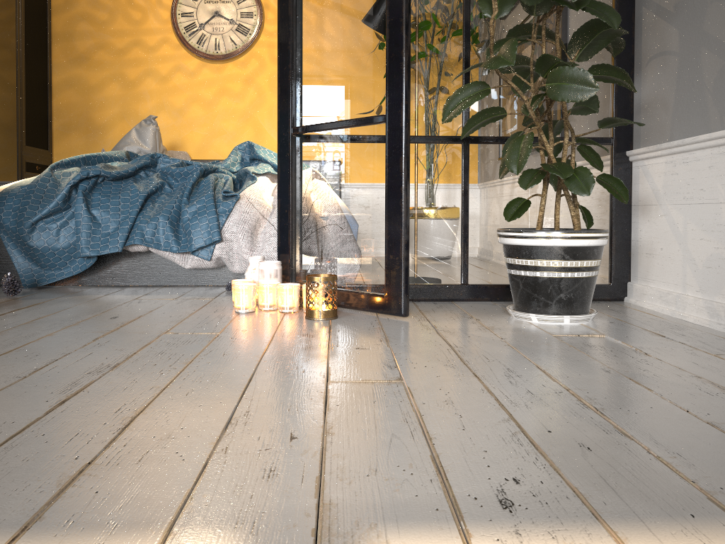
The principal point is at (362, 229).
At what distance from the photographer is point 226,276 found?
2.94 meters

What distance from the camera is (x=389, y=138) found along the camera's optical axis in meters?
2.05

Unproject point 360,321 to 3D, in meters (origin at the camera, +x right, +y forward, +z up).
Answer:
(-0.01, 1.99, -0.29)

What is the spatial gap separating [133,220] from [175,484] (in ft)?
7.19

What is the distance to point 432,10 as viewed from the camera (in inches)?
96.4

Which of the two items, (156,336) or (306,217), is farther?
(306,217)

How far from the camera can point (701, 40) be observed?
202 cm

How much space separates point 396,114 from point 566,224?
0.91 metres

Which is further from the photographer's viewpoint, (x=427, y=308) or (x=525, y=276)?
(x=427, y=308)

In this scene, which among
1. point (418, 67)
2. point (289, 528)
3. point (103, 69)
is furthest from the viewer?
point (103, 69)

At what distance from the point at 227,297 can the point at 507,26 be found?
1556 millimetres

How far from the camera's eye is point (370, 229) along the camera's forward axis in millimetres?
2129

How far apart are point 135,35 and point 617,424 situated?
4.94 meters

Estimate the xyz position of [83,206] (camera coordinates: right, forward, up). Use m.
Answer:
(-1.24, 2.78, 0.10)

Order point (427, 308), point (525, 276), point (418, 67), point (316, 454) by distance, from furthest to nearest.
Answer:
point (418, 67) → point (427, 308) → point (525, 276) → point (316, 454)

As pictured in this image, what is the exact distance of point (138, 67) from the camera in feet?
16.5

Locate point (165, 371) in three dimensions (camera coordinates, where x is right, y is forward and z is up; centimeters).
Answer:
(-43, 135, -31)

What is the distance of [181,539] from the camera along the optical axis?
2.15 ft

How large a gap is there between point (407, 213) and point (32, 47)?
3.92 meters

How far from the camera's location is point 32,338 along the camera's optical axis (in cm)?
170

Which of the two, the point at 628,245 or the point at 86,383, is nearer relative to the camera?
the point at 86,383

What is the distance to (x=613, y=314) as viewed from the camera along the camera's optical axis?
2171mm

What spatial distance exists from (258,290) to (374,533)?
1.58 m
